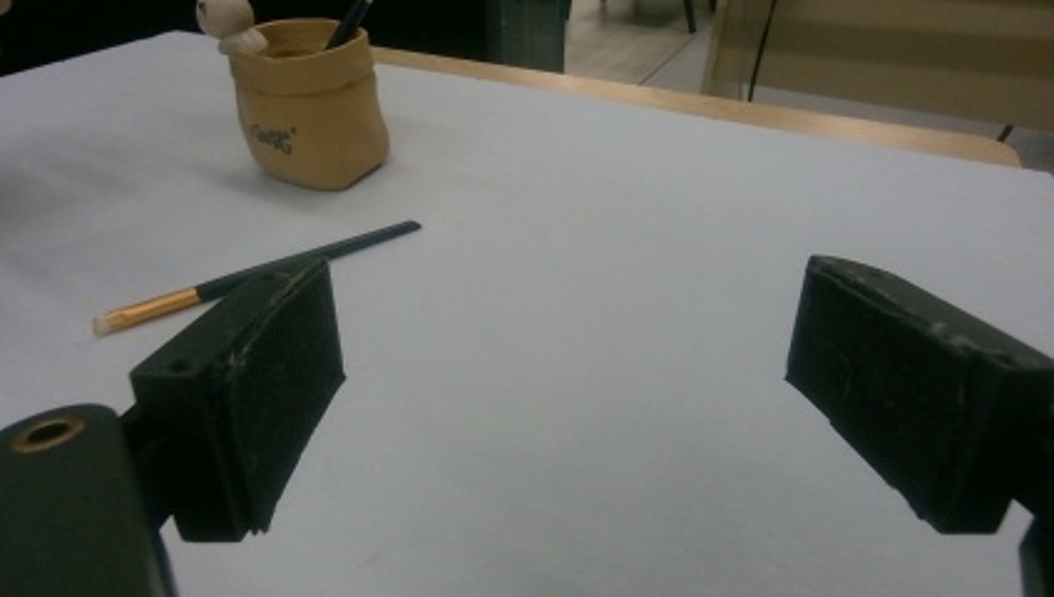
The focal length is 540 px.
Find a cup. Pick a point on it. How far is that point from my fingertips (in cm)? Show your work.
Where the fingertips would meet: pixel (569, 329), depth ≈ 11.2 cm
Cup: pixel (309, 105), depth ≈ 28.7 cm
Ahead = object depth - fingertip depth = 28.7 - 11.2 = 17.5 cm
Right of the fingertips ≈ -12.4 cm
Down from the fingertips ≈ -10.9 cm
Distance = sqrt(ahead^2 + right^2 + down^2) = sqrt(17.5^2 + (-12.4)^2 + (-10.9)^2) = 24.1 cm
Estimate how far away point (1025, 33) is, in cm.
113.6
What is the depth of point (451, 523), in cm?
16.3
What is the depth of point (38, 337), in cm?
23.0
